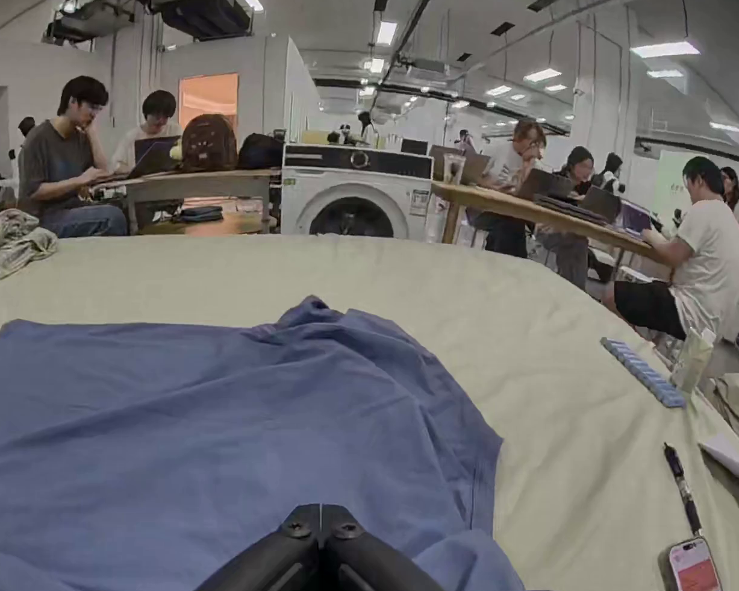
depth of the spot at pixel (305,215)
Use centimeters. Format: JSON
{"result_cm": 135.8}
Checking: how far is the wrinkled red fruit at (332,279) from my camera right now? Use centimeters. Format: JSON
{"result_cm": null}
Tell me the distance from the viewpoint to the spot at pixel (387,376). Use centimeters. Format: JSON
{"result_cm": 32.6}
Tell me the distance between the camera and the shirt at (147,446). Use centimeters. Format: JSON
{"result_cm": 21.7}
